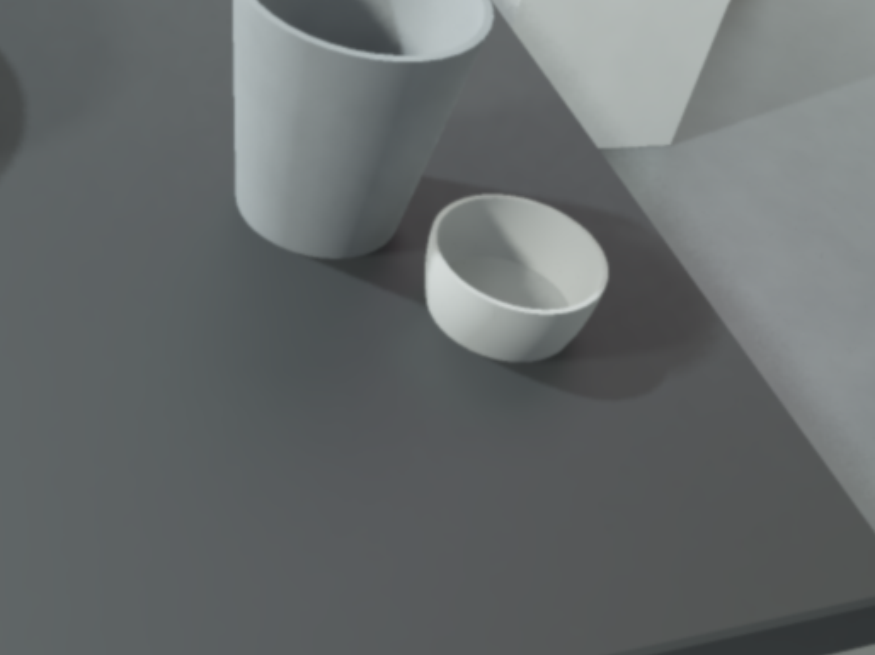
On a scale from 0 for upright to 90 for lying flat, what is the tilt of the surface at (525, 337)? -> 9°
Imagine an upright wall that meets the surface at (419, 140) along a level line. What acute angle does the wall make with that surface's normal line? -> 81°
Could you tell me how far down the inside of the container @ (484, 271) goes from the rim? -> 25 millimetres
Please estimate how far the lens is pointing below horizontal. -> 41°
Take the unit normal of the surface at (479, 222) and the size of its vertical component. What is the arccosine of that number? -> 83°
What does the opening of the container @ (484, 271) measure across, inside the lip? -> 60 millimetres
